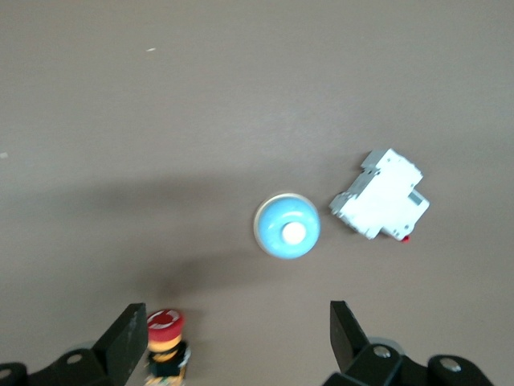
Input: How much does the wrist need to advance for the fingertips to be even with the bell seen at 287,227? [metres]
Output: About 0.113 m.
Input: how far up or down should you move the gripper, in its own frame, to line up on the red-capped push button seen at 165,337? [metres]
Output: Down by 0.085 m.
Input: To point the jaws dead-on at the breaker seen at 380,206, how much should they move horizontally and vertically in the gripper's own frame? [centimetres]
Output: Right by 12.4 cm and up by 3.4 cm.
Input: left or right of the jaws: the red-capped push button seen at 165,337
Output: Left.
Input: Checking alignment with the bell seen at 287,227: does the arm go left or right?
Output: Right.
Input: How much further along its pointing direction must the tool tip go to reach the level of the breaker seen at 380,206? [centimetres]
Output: About 12.6 cm.
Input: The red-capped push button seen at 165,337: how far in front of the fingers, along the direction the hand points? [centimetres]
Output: About 11.1 cm.
